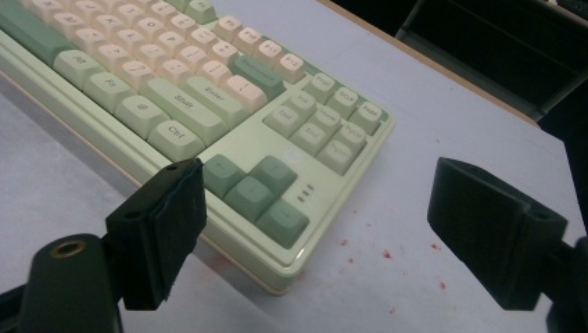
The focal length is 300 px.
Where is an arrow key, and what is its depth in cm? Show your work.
Position in the image: (253, 194)
Edge pixels: (236, 185), (262, 211)
Span in pixels = sqrt((262 - 236)**2 + (211 - 185)**2) = 37 px
Actual span ~ 1.7 cm
Distance = focal length * actual span / span in pixels = 300 * 1.7 / 37 = 13.8 cm
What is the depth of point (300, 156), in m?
0.17
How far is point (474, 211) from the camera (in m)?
0.08
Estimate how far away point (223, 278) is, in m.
0.14
